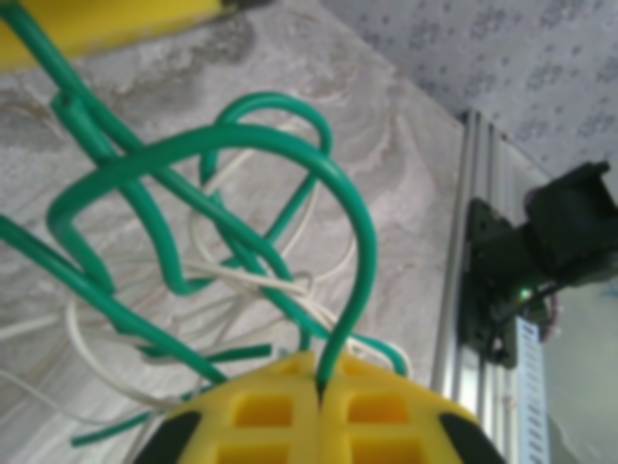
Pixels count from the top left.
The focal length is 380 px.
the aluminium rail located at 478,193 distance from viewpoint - 48.9cm
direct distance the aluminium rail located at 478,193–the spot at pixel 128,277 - 42.5cm
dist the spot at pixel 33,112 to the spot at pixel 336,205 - 23.2cm
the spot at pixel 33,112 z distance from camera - 24.1cm
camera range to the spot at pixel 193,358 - 9.0cm
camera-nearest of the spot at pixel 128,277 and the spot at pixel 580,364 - the spot at pixel 128,277
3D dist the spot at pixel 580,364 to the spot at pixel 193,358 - 49.5cm
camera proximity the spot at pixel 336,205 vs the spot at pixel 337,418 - the spot at pixel 337,418
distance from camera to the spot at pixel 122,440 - 18.9cm
